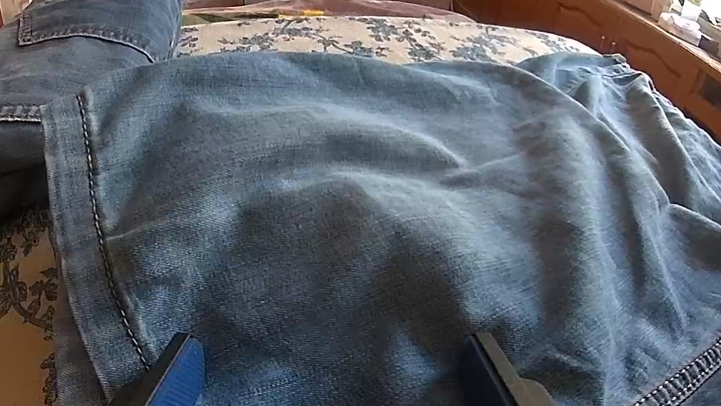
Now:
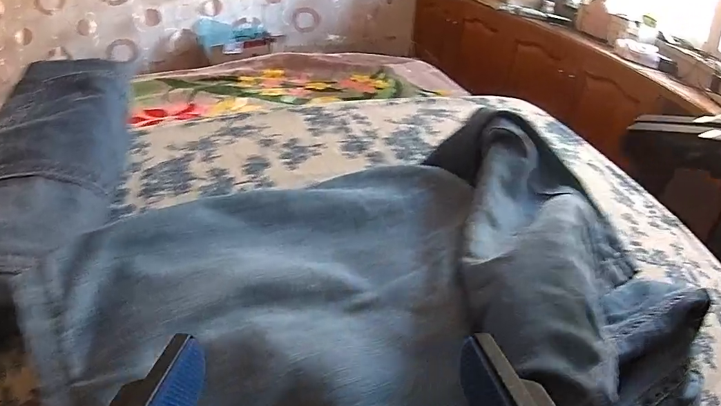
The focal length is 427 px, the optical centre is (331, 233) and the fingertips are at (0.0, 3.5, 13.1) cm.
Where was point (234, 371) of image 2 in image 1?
[319, 232]
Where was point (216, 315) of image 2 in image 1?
[297, 163]
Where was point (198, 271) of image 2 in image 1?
[272, 114]
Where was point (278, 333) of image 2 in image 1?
[373, 190]
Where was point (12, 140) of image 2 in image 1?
[48, 12]
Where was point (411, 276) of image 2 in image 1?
[508, 160]
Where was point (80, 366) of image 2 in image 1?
[115, 217]
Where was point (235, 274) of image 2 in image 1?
[318, 121]
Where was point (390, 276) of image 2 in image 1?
[485, 157]
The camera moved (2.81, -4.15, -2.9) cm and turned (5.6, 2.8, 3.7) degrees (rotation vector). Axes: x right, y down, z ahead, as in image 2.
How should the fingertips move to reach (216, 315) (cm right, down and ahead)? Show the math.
Same point in image 1: (297, 163)
Lens distortion: small
Without the rotation = (297, 163) rotated by (-5.6, -2.8, -3.7) degrees = (273, 208)
Shift in y = 208 − 315 = -107 px
Pixels from centre = 208 − 233 = -25 px
Depth = (focal length × move down − pixels from centre × move ahead) / shift = (427 × (-4.15) − (-25) × (-2.9)) / (-107) = (-1772.05 − 72.5) / (-107) = -1844.55 / (-107) = 17.2 cm
Right of the camera ≈ -4.8 cm
Down from the camera ≈ 3.4 cm
Offset = (right, down, depth) − fingertips = (-4.8, 3.4, 17.2) − (0.0, 3.5, 13.1) = (-4.8, -0.1, 4.1) cm
If I closed now, would that point be between the fingertips? no
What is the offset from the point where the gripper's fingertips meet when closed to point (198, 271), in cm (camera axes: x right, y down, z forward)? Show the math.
Same point in image 1: (272, 114)
Lens distortion: small
Without the rotation = (272, 114) rotated by (-5.6, -2.8, -3.7) degrees = (246, 162)
Shift in y = 162 − 271 = -109 px
Pixels from centre = 162 − 233 = -71 px
Depth = (focal length × move down − pixels from centre × move ahead) / shift = (427 × (-4.15) − (-71) × (-2.9)) / (-109) = (-1772.05 − 205.9) / (-109) = -1977.95 / (-109) = 18.1 cm
Right of the camera ≈ -5.9 cm
Down from the camera ≈ 1.7 cm
Offset = (right, down, depth) − fingertips = (-5.9, 1.7, 18.1) − (0.0, 3.5, 13.1) = (-5.9, -1.8, 5.0) cm
If I closed now, would that point be between the fingertips? no
